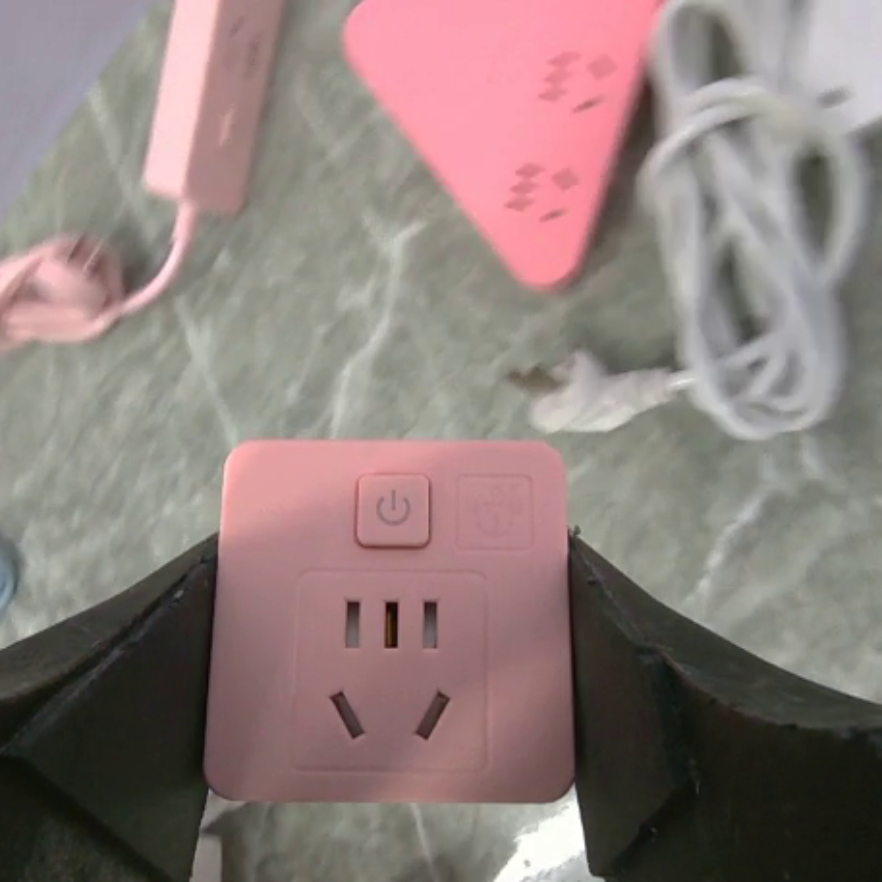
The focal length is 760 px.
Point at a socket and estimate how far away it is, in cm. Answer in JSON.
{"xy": [392, 661], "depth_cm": 12.2}
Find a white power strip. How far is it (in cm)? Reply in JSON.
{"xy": [881, 56], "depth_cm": 24.4}
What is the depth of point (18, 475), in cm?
45.1
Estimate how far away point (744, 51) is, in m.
0.256
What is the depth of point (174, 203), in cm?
39.5
